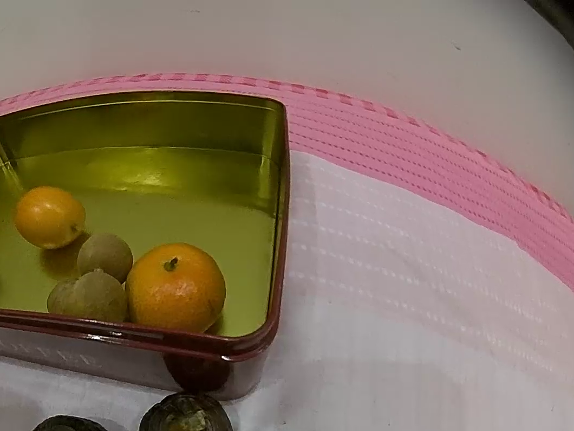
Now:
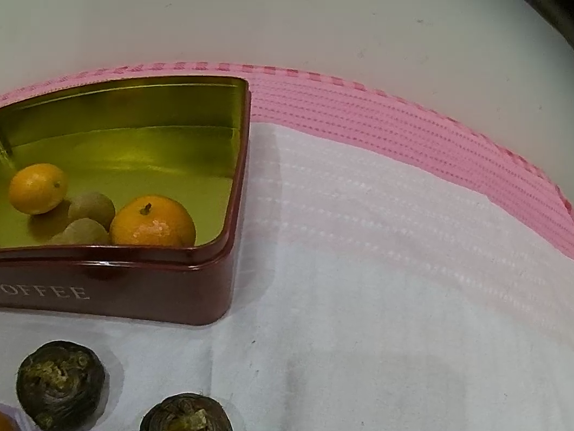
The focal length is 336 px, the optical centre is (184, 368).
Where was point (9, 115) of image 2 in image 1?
[16, 123]
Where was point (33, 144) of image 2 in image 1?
[41, 157]
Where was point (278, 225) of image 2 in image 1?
[314, 280]
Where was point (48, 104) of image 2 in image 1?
[59, 115]
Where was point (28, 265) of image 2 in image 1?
[31, 330]
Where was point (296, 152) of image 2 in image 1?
[331, 188]
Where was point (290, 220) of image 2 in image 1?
[327, 274]
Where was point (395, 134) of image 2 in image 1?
[429, 169]
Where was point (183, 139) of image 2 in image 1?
[208, 165]
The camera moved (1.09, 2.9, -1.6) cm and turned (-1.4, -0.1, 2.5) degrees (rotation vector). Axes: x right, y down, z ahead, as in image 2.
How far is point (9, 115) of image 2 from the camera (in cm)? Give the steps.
In image 1: (16, 123)
Lens distortion: too large to triangulate
Depth by eye ≈ 19.9 cm
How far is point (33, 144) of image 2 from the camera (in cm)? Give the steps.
In image 1: (41, 157)
Lens distortion: too large to triangulate
Depth by eye ≈ 23.2 cm
